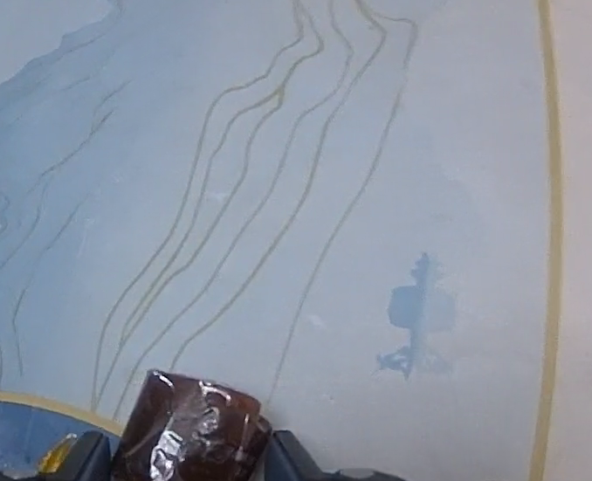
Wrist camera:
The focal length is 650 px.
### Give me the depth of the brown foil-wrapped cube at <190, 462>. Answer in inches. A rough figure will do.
about 5 inches

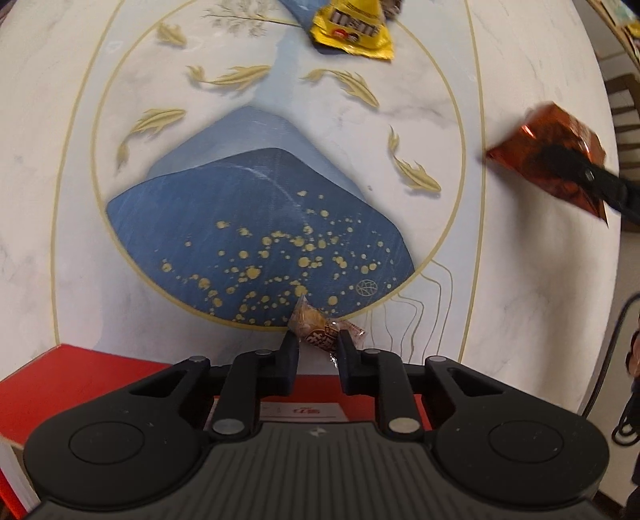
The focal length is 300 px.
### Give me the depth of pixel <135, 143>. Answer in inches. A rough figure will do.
about 6 inches

